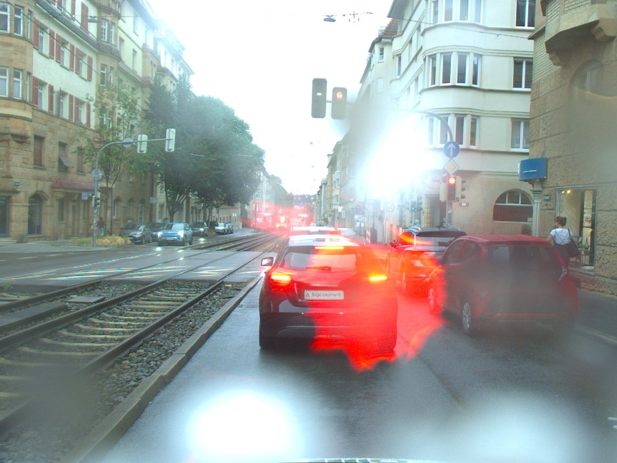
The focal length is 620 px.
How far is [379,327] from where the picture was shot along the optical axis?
749 cm

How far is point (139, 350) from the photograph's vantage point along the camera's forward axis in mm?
8157

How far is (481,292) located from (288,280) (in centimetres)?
307

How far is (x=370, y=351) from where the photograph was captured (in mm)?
7745

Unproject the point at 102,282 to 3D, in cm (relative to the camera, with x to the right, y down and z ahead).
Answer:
(-525, 124, 1604)

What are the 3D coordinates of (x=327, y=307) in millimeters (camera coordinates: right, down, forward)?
(225, 876, 7503)

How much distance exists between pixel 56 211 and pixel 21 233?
189 inches

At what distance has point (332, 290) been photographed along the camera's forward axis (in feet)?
24.6

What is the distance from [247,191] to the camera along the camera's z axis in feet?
259

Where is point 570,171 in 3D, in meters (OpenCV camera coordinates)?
(6.96, -1.52, 16.33)

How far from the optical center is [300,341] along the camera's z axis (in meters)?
7.64

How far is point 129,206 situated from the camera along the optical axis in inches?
2302

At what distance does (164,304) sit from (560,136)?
451 inches

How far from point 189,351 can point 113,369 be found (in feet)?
2.90

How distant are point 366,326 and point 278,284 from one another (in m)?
1.17

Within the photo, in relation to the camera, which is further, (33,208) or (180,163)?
(180,163)

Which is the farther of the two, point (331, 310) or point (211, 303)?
point (211, 303)

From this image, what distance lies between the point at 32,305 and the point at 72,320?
88.7 inches

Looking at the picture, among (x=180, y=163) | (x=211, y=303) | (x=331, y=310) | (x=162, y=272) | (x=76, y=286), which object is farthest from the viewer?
(x=180, y=163)

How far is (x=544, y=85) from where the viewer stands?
60.1 feet

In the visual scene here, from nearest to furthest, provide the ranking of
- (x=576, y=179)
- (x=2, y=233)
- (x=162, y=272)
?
(x=576, y=179) → (x=162, y=272) → (x=2, y=233)

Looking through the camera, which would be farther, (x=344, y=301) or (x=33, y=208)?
(x=33, y=208)

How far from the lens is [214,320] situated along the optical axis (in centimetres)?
977
